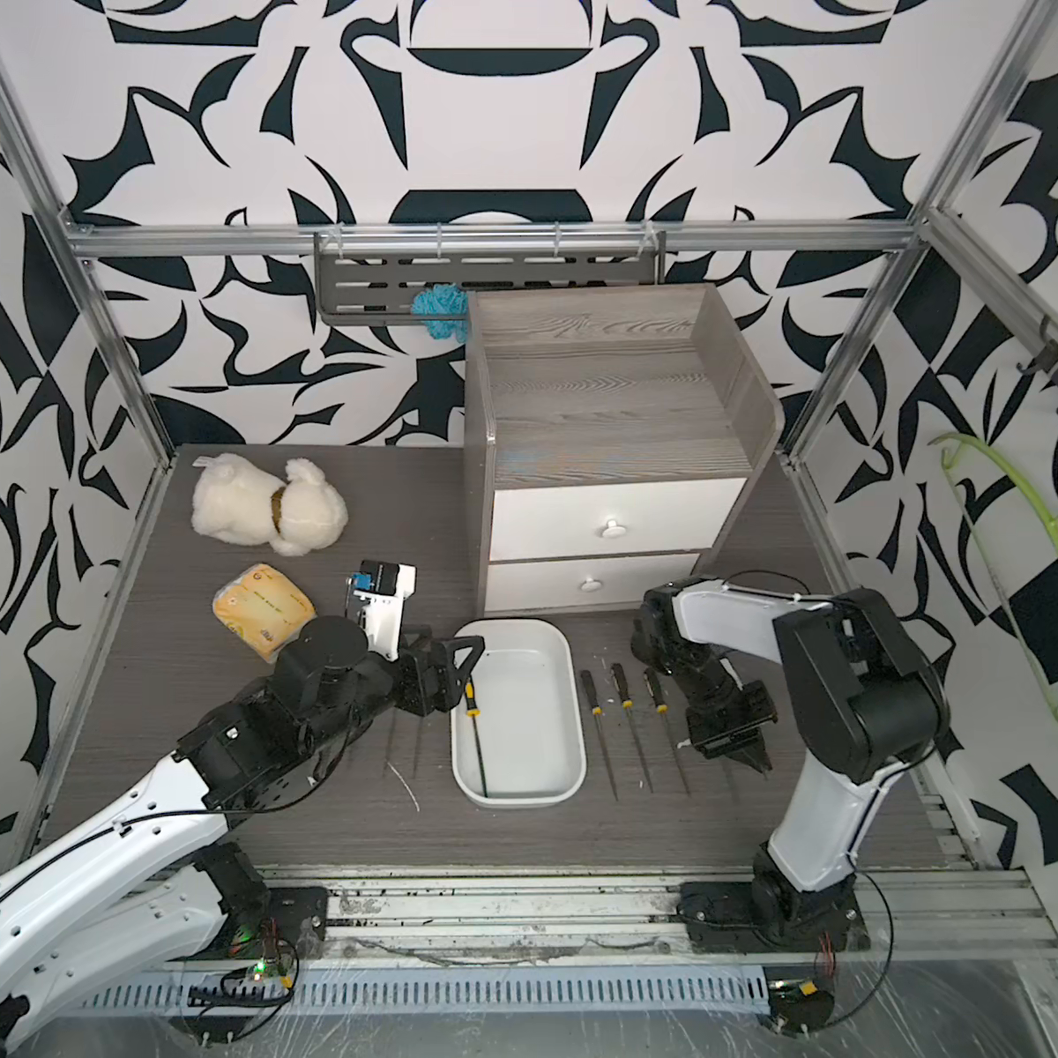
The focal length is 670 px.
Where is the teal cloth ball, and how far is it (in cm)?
(444, 309), 92.1 cm
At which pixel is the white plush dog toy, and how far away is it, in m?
(235, 502), 0.999 m
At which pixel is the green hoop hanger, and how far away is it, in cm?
(955, 442), 85.5 cm
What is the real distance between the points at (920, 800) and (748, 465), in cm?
49.6
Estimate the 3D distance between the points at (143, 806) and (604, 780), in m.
0.580
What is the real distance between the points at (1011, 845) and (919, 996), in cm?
23.4
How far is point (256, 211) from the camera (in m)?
0.927
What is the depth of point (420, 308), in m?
0.927
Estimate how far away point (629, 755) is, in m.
0.882
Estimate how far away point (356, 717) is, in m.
0.589
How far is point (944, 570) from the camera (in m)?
0.914
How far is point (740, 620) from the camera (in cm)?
63.0
